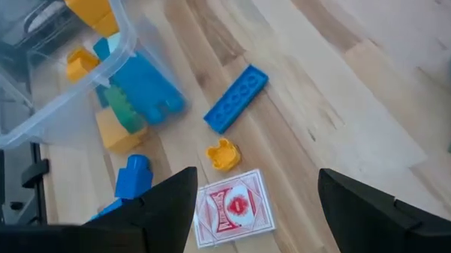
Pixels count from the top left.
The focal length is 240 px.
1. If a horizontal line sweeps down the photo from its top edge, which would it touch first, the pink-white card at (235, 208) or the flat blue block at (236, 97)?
the flat blue block
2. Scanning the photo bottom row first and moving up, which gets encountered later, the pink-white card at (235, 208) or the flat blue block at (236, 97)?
the flat blue block
